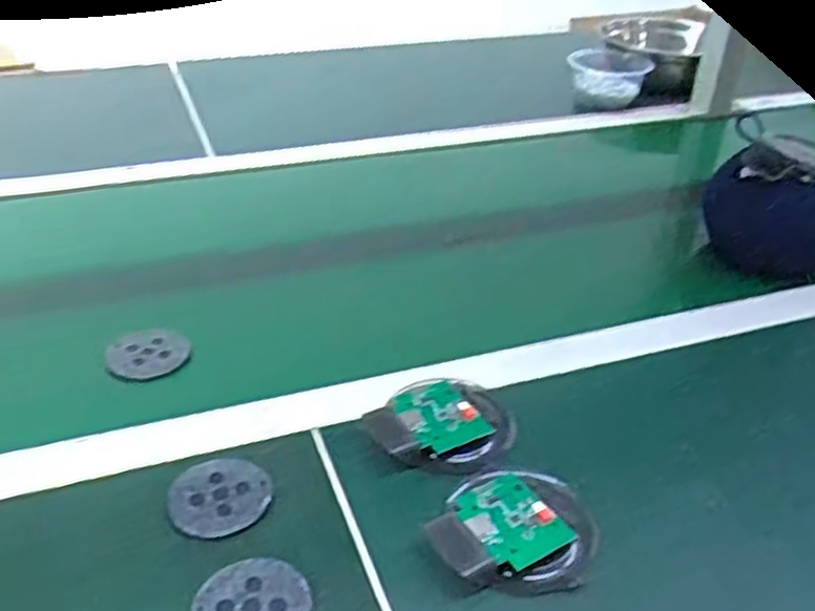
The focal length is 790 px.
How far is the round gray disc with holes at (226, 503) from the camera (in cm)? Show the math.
Edges: (166, 498), (273, 498)
True span ≈ 6.6 cm
Span in the image = 273 − 166 = 107 px
Depth = focal length × true span ÷ span in the image = 790 × 6.6 ÷ 107 = 48.7 cm
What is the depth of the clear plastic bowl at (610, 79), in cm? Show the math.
Edges: (567, 64), (654, 64)
True span ≈ 11.4 cm
Span in the image = 654 − 567 = 87 px
Depth = focal length × true span ÷ span in the image = 790 × 11.4 ÷ 87 = 103.5 cm
